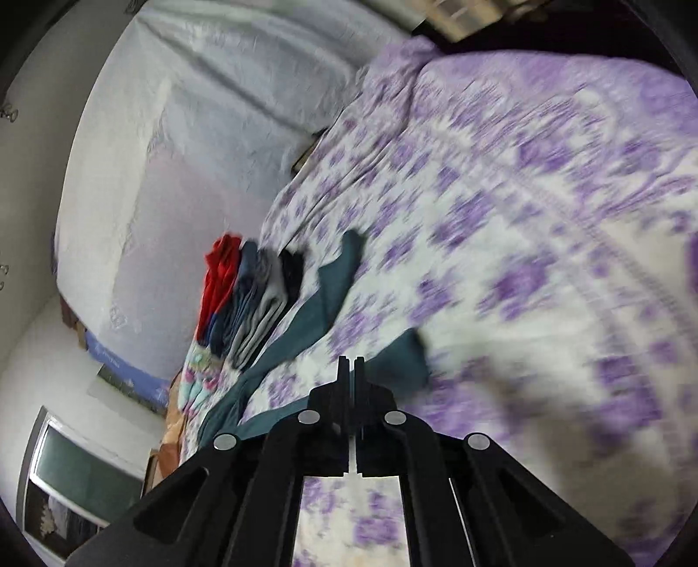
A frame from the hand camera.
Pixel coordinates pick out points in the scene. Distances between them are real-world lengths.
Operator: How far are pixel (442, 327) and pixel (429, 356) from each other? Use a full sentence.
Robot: The straight-line distance between pixel (442, 327) and pixel (429, 356) is 22 mm.
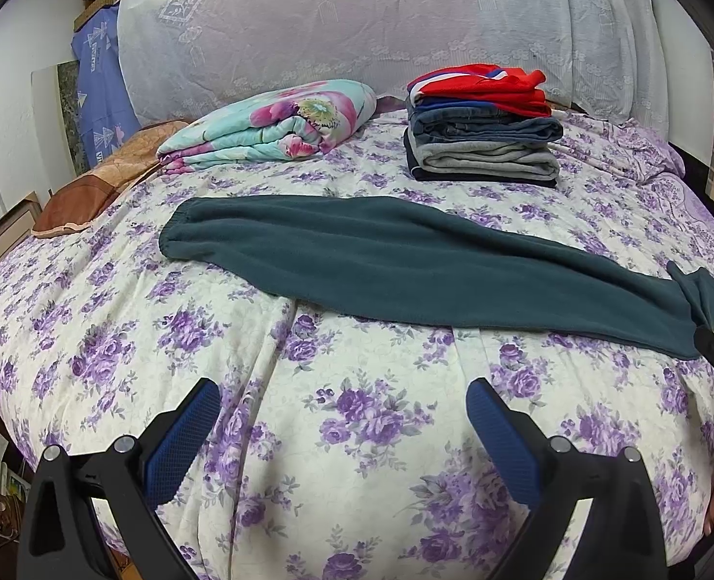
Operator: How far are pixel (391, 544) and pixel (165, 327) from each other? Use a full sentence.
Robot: The straight-line distance between pixel (391, 544) and pixel (165, 327) is 208 mm.
